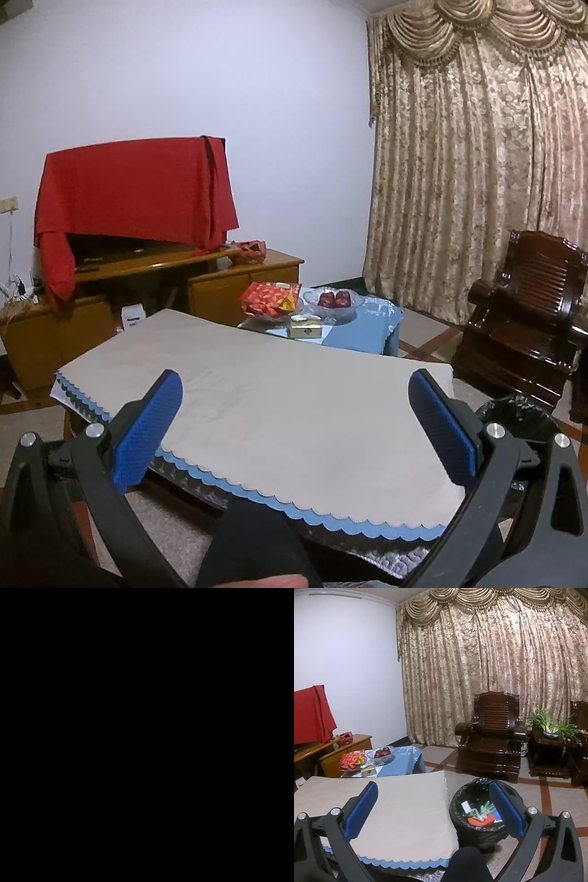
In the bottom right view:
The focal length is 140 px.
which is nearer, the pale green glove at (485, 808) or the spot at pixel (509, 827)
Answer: the spot at pixel (509, 827)
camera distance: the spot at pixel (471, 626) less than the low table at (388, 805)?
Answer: no
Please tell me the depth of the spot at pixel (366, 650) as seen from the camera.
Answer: 188.8 cm or so.
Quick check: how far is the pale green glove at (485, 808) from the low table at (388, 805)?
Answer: roughly 51.6 cm
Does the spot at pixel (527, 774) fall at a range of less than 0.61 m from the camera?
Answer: no
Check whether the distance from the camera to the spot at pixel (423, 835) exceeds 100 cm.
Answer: no
